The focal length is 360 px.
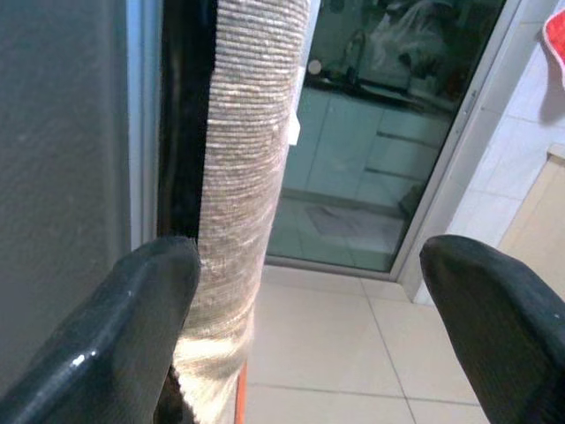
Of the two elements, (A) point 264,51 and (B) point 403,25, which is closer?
(A) point 264,51

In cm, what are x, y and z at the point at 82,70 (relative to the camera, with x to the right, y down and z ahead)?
(-5.3, -3.7, 9.3)

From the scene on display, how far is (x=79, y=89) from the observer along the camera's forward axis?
9.6 centimetres

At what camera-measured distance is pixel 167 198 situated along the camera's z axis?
10.0 centimetres

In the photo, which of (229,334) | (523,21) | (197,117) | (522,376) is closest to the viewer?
(522,376)

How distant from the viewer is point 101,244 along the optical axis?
115 millimetres

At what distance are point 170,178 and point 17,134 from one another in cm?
4.3

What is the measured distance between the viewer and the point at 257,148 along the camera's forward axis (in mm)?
106

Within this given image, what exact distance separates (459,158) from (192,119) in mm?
1186

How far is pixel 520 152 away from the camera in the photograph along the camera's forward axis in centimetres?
104.1

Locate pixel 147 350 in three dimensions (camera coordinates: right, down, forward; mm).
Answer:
(-26, 27, 69)

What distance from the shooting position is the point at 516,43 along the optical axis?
974 millimetres

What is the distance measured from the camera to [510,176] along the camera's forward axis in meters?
1.072

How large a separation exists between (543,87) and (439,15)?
34.9 cm

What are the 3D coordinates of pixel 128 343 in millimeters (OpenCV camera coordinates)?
(-27, 23, 62)

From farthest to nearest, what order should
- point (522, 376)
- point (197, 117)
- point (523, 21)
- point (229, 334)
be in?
1. point (523, 21)
2. point (229, 334)
3. point (197, 117)
4. point (522, 376)

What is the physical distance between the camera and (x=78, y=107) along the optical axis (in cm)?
9.8

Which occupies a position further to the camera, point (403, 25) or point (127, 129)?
point (403, 25)

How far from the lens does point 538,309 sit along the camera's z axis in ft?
0.202

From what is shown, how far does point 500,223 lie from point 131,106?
4.184ft

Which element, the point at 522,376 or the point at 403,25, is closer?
the point at 522,376

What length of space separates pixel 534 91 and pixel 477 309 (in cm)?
116.0
